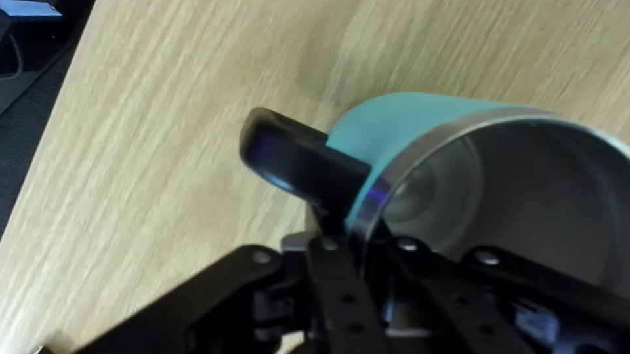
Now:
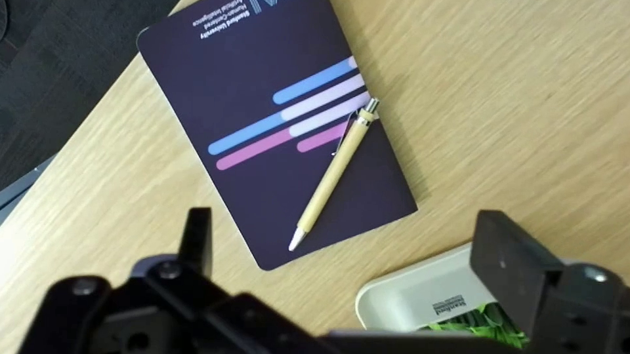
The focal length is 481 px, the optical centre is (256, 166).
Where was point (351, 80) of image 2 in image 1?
out of view
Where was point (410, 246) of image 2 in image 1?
out of view
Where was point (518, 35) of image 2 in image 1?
hidden
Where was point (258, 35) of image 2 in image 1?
out of view
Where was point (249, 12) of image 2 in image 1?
out of view
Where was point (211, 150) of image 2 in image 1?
out of view
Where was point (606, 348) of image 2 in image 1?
on the gripper
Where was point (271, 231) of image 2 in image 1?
out of view
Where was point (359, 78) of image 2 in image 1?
out of view
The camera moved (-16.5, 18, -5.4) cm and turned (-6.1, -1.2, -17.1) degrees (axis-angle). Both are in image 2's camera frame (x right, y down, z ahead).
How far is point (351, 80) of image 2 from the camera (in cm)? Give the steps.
In image 1: out of view, so can't triangulate
Estimated depth ~ 34.5 cm
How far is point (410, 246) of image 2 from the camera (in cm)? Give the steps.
In image 1: out of view, so can't triangulate
Estimated depth ~ 40.3 cm
